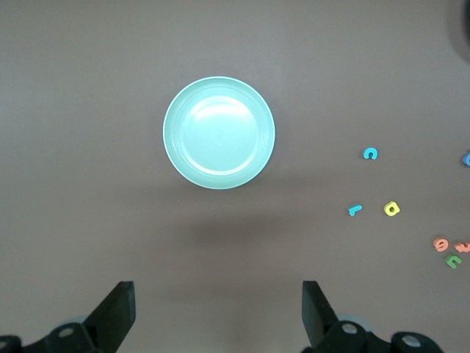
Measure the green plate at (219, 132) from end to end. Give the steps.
Actual span ≈ 19.6 cm
Opposite edges: (219, 76), (219, 188)
Span in the image = 188 − 76 = 112 px
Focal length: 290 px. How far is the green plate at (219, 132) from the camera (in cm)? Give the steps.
Depth = focal length × actual span / span in the image = 290 × 19.6 / 112 = 50.8 cm
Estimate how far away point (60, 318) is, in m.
0.595
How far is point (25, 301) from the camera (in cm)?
58.7
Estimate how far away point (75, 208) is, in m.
0.551
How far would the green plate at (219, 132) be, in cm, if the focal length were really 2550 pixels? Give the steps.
Depth = focal length × actual span / span in the image = 2550 × 19.6 / 112 = 446.2 cm
